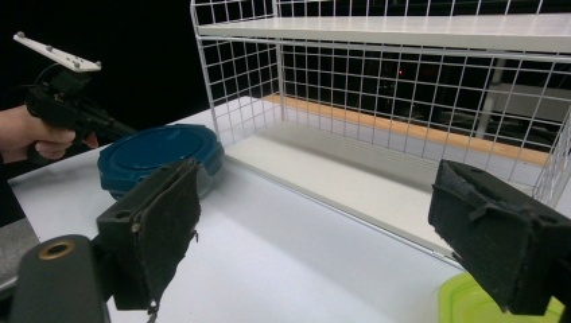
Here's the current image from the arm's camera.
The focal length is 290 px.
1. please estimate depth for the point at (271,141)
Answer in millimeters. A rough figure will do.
The depth at the point at (271,141) is 487 mm.
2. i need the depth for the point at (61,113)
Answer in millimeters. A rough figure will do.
In camera coordinates, the point at (61,113) has a depth of 378 mm.
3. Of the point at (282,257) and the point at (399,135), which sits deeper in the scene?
Between the point at (399,135) and the point at (282,257), the one that lies farther from the camera is the point at (399,135).
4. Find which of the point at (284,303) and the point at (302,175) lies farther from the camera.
Comparing the point at (302,175) and the point at (284,303), the more distant object is the point at (302,175).
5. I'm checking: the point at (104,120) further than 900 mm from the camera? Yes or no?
No
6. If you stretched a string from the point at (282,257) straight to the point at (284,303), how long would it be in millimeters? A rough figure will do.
The estimated distance from the point at (284,303) to the point at (282,257) is 50 mm.
